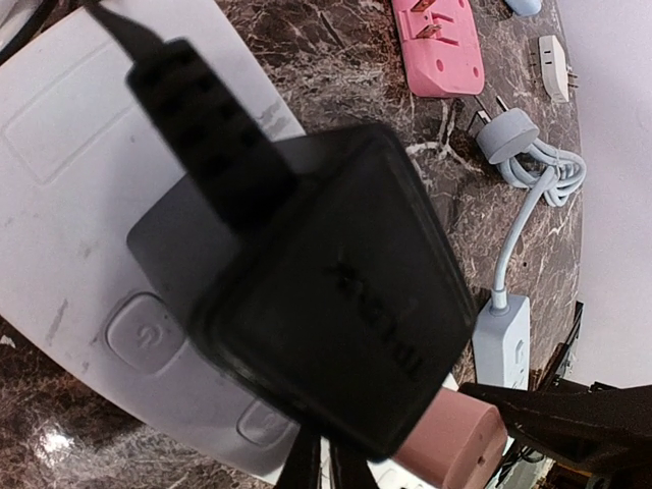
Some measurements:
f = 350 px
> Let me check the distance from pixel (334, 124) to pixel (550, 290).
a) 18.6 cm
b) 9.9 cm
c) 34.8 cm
c
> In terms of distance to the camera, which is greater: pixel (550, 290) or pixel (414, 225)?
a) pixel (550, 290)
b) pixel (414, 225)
a
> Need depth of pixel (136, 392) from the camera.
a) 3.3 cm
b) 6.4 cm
b
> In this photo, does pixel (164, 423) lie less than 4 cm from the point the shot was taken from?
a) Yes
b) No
b
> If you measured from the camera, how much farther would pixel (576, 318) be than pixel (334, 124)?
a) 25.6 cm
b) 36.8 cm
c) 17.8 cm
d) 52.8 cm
b
